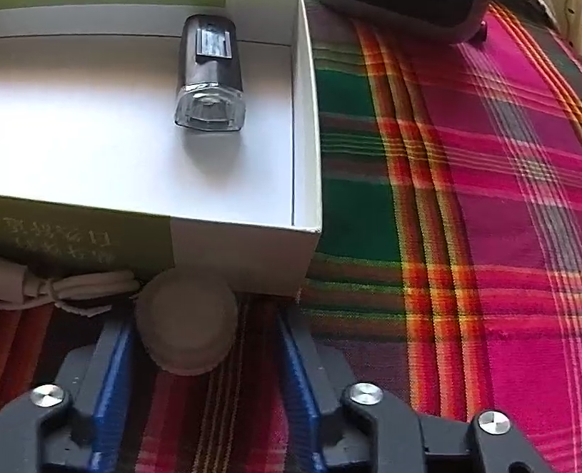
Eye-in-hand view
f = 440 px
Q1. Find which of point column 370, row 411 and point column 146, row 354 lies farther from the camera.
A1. point column 146, row 354

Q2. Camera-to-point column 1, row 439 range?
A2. ~5.9 cm

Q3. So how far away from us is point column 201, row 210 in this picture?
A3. ~15.0 cm

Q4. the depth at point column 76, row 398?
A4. ~7.5 cm

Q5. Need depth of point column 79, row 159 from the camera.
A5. ~15.4 cm

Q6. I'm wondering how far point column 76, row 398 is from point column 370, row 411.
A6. ~5.7 cm

